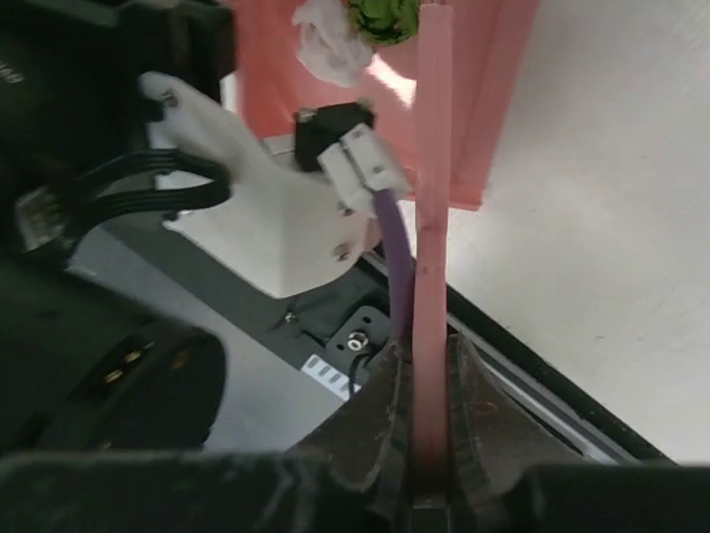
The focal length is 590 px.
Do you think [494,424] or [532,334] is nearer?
[494,424]

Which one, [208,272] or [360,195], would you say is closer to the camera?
[360,195]

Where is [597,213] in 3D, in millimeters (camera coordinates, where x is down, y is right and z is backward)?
(-28, 125, -288)

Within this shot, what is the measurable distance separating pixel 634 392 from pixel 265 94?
27.9cm

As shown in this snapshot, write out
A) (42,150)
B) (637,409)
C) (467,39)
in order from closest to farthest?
(42,150) → (467,39) → (637,409)

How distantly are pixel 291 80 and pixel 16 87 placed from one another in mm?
163

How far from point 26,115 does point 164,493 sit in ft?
0.530

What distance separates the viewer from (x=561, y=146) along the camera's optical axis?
0.907 feet

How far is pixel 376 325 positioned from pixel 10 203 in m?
0.271

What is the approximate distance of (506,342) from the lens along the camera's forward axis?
36.9 cm

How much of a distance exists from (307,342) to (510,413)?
35.8cm

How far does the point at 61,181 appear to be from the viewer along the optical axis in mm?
174

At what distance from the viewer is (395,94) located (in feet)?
0.971

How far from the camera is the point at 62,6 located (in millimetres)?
177

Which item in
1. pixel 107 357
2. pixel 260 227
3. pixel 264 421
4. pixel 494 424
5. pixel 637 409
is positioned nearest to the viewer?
pixel 494 424

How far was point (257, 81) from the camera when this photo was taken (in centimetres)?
30.3

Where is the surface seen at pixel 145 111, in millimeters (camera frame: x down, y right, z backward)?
(-47, -62, -188)

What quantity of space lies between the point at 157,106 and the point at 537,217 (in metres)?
0.197

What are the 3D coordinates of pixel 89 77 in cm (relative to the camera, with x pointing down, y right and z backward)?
(-5.5, -7.7, -18.5)

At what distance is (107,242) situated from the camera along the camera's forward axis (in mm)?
474

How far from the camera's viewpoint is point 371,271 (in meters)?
0.384

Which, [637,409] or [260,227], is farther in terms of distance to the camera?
[637,409]

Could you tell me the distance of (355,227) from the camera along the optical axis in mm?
195
